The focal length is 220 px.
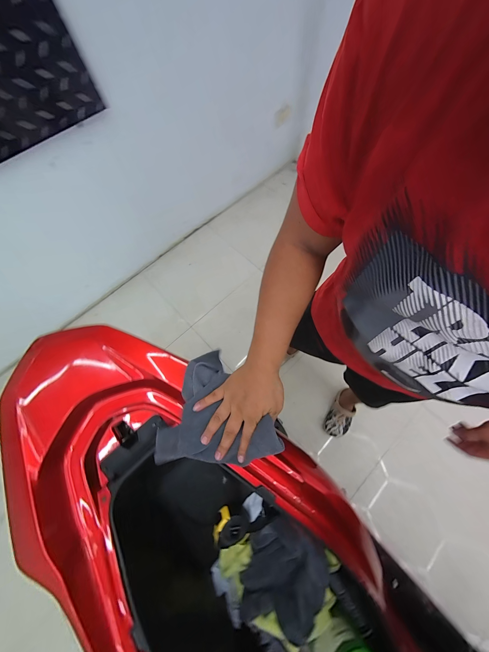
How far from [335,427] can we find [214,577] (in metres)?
0.738

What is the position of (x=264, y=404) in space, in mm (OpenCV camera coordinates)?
(32, 128, 357)

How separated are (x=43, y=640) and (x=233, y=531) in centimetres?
125.0

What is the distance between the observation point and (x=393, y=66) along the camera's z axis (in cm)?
13.0

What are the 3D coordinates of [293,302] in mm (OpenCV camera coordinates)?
(75, -37, 338)

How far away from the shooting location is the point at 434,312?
179mm

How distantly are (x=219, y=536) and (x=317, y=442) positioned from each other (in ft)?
2.347

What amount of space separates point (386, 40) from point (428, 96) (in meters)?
0.043

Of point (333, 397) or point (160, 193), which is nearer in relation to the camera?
point (333, 397)

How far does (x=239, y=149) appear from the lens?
139.5 centimetres

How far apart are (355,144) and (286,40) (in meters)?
1.526

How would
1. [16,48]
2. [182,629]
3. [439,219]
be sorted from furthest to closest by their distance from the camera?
[16,48], [182,629], [439,219]

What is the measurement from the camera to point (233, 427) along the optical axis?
1.198 feet

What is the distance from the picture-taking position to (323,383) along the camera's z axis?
1.184m

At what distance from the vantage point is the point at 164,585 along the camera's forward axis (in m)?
0.482

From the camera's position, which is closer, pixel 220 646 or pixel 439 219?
pixel 439 219

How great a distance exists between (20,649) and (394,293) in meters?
1.840

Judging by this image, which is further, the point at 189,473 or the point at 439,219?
the point at 189,473

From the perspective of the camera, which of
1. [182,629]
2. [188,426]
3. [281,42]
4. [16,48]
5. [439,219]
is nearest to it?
[439,219]

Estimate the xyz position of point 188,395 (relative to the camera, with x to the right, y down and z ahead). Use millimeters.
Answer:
(-97, 121, 380)

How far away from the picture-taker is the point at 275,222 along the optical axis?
1705 millimetres

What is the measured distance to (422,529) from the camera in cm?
94.5

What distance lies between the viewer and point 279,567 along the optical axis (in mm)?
475
